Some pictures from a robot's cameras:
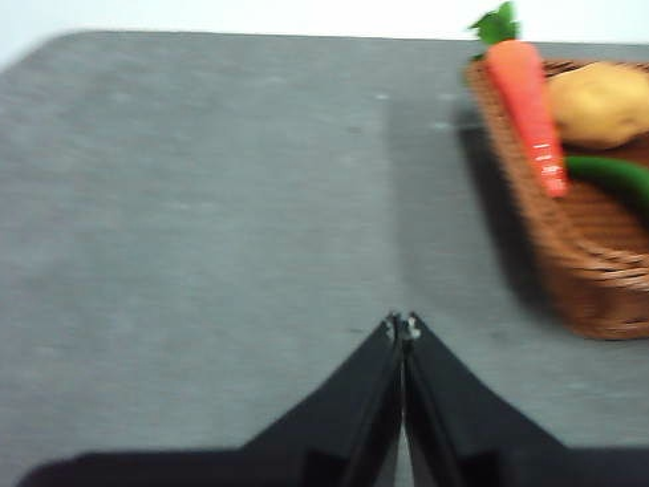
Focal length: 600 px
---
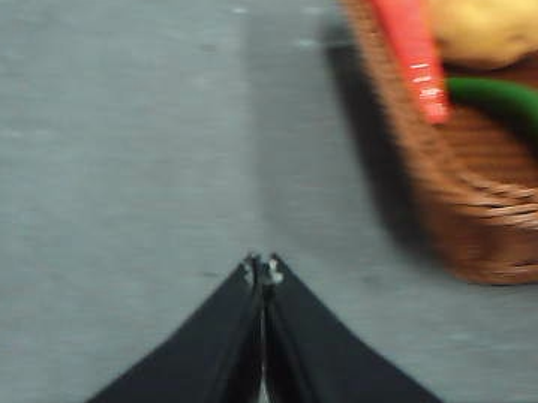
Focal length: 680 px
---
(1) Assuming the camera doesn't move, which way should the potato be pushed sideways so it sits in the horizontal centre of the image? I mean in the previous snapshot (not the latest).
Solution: left
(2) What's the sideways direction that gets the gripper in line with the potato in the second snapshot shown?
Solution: right
